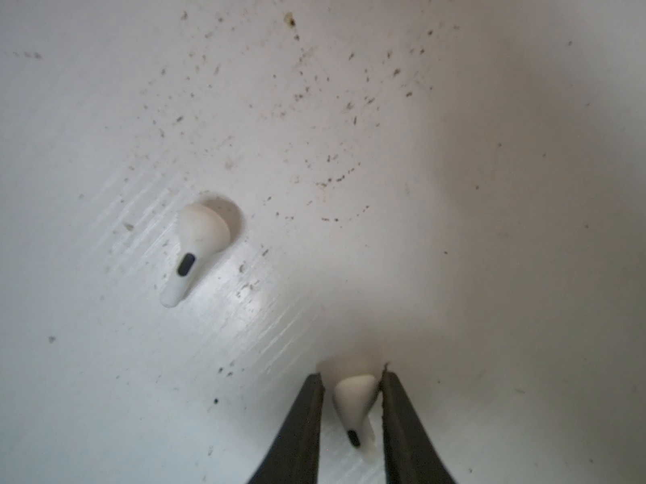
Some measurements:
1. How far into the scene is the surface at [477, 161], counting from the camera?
~9 centimetres
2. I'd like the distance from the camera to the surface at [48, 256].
~9 centimetres
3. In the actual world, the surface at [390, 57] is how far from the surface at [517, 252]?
~8 centimetres
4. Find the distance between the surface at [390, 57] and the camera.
~9 centimetres
